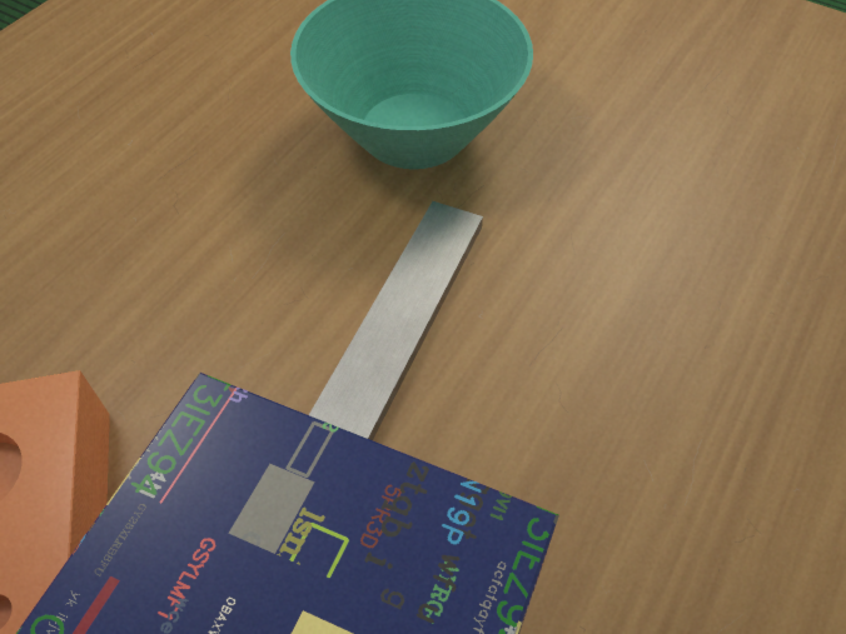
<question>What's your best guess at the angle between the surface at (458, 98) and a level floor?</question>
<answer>58°</answer>
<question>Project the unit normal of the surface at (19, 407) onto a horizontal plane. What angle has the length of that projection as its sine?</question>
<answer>0°</answer>
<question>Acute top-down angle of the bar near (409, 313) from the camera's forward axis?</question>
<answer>24°</answer>
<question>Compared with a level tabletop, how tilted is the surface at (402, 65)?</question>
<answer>59°</answer>
